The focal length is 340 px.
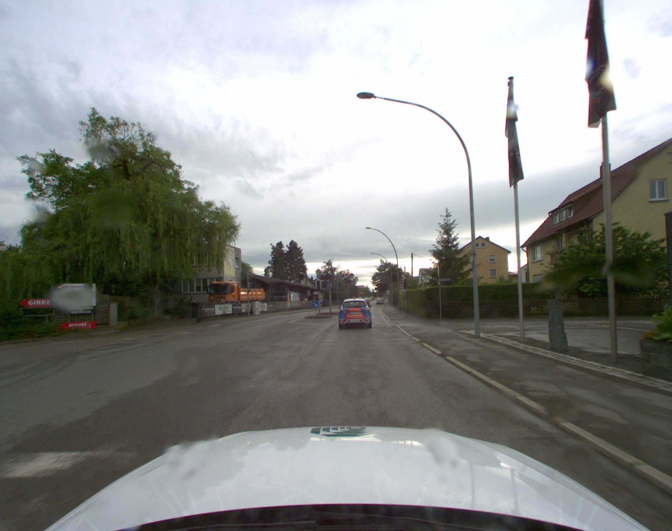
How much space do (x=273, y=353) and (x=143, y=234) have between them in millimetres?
16887

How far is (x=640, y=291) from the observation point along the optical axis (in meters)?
23.0

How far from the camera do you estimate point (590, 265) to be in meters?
23.8

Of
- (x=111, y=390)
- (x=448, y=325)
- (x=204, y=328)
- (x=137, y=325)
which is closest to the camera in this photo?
(x=111, y=390)

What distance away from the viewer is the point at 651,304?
19864 mm

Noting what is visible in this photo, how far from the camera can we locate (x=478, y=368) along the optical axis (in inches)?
260

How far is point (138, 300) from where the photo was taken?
3223 centimetres

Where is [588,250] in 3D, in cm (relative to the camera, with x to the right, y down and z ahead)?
(1612, -87, 2195)

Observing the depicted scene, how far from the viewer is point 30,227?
72.6ft

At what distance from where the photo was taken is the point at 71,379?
6.56m

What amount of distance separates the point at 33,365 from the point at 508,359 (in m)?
11.3

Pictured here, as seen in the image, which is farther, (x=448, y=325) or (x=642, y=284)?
(x=642, y=284)

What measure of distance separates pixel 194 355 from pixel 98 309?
54.2ft

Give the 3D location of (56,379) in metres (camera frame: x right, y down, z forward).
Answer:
(-5.59, 2.26, 6.55)

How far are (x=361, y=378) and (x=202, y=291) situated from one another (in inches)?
1480

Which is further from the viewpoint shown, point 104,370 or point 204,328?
point 204,328

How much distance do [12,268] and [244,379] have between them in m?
22.1

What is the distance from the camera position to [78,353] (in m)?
10.2

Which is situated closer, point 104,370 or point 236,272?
point 104,370

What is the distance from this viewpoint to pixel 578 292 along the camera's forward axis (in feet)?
72.9

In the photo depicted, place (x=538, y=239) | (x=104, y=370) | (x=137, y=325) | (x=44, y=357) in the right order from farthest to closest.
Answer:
(x=538, y=239) > (x=137, y=325) > (x=44, y=357) > (x=104, y=370)

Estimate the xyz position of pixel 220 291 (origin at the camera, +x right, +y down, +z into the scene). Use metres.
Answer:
(-11.01, 2.50, 32.23)

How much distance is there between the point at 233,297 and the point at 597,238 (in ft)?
96.2
